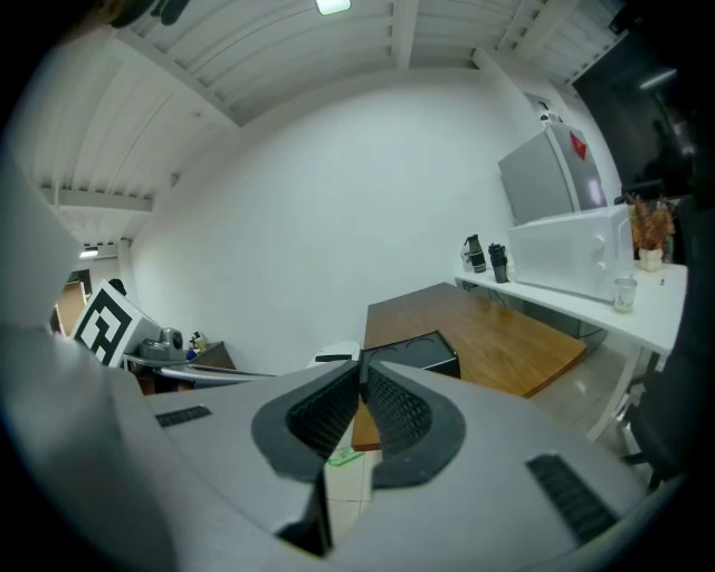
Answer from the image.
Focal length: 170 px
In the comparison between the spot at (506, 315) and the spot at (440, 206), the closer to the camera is the spot at (506, 315).
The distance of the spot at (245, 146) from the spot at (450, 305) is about 201 cm.
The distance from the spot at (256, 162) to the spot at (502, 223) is 203 cm.
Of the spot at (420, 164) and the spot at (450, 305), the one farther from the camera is the spot at (420, 164).
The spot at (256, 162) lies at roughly 113 cm from the camera.
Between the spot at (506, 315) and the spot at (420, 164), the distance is 110 cm.
